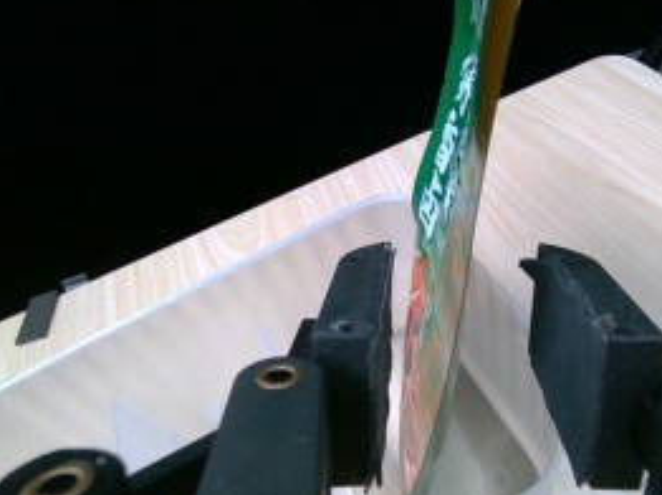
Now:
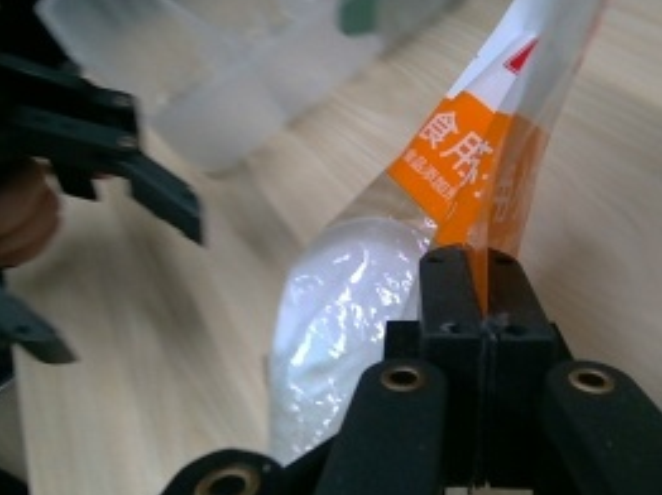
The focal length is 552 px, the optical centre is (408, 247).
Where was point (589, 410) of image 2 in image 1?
on the gripper
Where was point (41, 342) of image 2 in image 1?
moved
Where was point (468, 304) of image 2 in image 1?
on the gripper
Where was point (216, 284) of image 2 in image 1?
out of view
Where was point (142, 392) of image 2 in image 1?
out of view
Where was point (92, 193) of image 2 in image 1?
out of view
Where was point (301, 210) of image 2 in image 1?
out of view
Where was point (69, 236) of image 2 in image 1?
out of view
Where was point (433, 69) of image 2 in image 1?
out of view
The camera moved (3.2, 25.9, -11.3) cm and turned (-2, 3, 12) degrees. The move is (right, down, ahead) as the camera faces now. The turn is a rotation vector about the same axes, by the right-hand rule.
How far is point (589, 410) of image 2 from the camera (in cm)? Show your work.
Match in image 1: it moves with the camera, so can't triangulate
Depth ≈ 6.4 cm
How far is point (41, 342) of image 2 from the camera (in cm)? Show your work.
Match in image 1: it moved, so can't triangulate
Depth ≈ 17.5 cm
